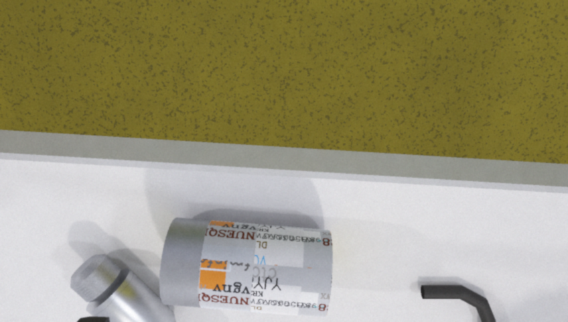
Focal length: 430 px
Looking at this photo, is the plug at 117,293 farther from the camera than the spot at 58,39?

No.

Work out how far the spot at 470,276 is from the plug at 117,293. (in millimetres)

About 148mm.

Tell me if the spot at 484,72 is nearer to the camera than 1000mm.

Yes.

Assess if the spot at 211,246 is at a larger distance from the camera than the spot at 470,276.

No.

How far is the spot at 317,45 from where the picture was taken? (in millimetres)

About 775mm.

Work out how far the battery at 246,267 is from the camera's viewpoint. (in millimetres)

About 153mm.

